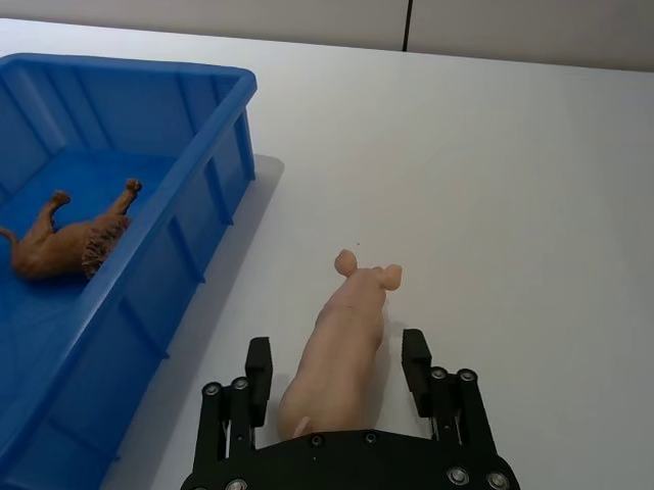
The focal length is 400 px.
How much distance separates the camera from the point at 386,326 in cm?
21.1

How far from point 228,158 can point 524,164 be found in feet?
0.697

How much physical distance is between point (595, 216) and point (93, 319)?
0.285 metres

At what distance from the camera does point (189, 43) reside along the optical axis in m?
0.457

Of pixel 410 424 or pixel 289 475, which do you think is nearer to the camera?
pixel 289 475

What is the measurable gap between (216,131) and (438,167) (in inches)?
6.55

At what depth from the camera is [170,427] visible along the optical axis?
0.587 feet

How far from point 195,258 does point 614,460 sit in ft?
0.699

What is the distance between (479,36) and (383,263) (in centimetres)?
32.2

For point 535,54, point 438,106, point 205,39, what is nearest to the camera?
point 438,106

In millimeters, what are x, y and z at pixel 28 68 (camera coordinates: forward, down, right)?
(273, -121, -203)

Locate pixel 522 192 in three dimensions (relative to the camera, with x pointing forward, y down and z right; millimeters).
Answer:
(276, -37, 137)

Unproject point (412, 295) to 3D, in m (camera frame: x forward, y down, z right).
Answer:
(0.223, 0.028, 0.049)

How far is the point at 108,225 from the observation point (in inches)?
8.46

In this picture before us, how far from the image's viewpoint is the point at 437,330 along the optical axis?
0.686 ft

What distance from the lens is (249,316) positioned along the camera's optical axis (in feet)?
0.710

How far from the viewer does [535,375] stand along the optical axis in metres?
0.192

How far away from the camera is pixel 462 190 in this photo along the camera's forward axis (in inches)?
11.00

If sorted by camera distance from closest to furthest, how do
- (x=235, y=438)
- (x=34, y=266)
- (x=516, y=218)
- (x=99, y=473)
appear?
1. (x=235, y=438)
2. (x=99, y=473)
3. (x=34, y=266)
4. (x=516, y=218)

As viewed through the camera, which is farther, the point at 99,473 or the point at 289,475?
the point at 99,473

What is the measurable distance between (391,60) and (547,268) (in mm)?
276

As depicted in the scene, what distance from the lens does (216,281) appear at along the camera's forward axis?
0.761ft
